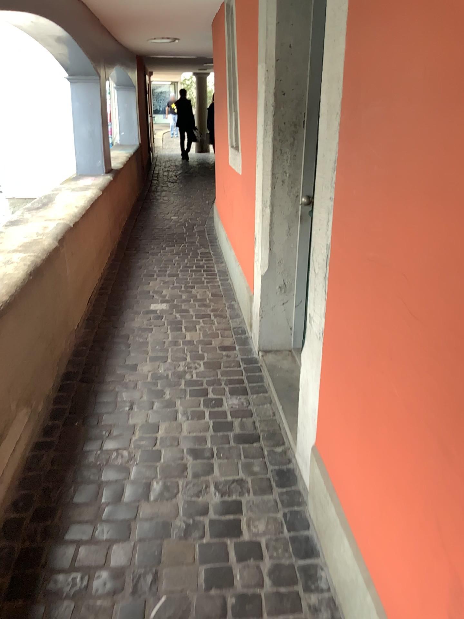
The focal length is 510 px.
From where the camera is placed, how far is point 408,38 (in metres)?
0.89

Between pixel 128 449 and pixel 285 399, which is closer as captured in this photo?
pixel 128 449

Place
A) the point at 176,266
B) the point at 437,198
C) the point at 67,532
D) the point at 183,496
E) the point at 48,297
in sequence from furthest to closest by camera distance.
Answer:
the point at 176,266 → the point at 48,297 → the point at 183,496 → the point at 67,532 → the point at 437,198

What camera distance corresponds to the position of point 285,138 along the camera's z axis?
7.91 feet

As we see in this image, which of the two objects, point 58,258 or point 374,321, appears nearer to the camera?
point 374,321

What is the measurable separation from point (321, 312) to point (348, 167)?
53 cm

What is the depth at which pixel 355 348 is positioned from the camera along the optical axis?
4.20ft

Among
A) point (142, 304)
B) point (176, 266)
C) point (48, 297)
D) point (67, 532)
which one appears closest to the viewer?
point (67, 532)

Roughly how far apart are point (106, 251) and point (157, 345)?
5.08 ft

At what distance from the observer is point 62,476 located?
1.92 meters

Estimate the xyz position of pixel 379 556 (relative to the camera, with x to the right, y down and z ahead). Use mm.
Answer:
(337, 576, 1166)

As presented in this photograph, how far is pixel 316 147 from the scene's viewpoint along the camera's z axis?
2.25 m

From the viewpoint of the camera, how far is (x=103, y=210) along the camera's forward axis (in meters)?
4.22

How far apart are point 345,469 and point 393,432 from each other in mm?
390

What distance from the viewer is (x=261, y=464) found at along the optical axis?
200 centimetres

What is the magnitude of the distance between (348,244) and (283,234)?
1.26 m

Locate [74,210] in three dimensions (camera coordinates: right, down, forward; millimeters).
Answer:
(-1012, -598, 3326)

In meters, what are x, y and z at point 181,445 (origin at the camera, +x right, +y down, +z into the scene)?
(-0.20, 0.58, 2.11)

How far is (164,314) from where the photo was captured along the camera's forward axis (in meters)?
3.32

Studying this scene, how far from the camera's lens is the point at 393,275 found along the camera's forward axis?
101 cm

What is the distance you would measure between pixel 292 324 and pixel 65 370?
1204mm

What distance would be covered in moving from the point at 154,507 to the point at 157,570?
0.26 metres

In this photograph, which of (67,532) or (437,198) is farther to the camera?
(67,532)
